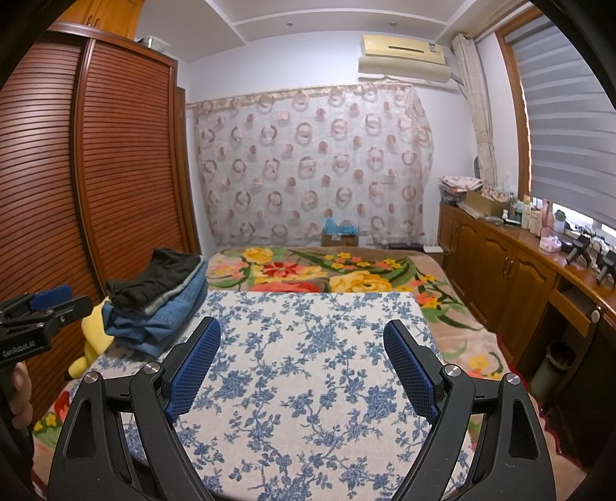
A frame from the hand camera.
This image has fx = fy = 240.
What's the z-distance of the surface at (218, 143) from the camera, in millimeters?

Around 2060 millimeters

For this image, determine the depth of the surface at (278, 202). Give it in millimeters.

Around 2225 millimeters

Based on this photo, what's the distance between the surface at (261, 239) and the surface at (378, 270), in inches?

Around 55 inches

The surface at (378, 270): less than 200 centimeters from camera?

Yes

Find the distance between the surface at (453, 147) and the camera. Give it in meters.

Around 1.78 meters

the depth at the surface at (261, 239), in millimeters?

Around 2380 millimeters

